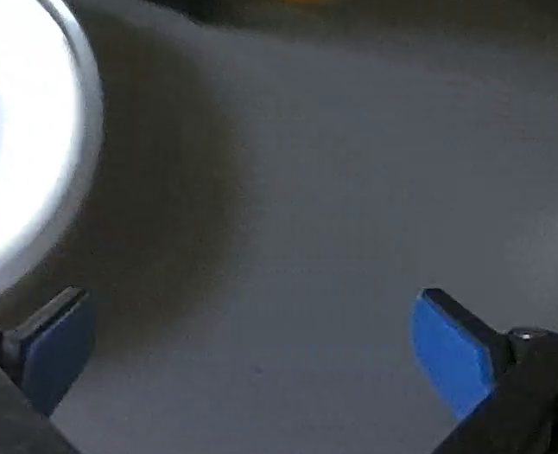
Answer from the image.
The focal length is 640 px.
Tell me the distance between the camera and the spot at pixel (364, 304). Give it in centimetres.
33.6cm
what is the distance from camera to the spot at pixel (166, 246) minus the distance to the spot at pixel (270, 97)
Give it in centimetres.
-5.2cm
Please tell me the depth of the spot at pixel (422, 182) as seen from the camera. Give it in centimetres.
37.8cm
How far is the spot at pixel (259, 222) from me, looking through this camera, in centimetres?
33.2cm
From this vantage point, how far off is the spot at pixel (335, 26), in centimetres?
39.9cm
